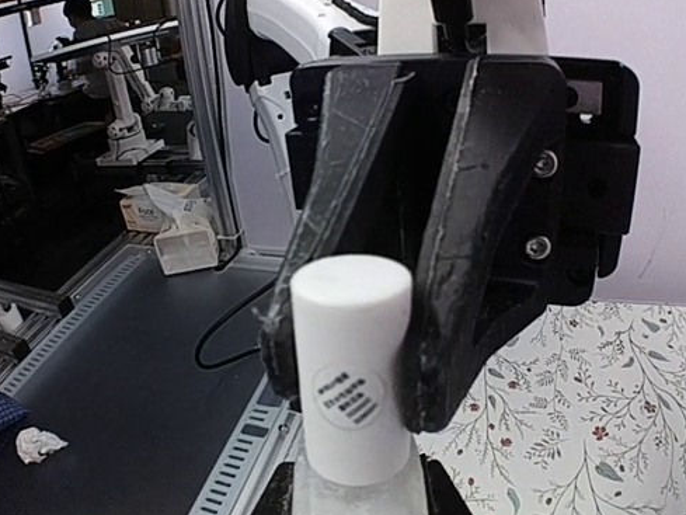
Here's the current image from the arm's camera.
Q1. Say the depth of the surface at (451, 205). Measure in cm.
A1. ~7.1 centimeters

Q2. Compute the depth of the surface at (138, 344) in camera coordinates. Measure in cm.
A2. ~61.5 centimeters

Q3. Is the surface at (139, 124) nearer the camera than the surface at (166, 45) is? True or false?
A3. false

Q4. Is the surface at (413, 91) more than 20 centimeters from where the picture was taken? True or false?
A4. false

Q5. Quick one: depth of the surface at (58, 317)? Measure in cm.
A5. ~67.1 centimeters

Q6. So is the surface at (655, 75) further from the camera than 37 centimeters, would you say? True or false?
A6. true

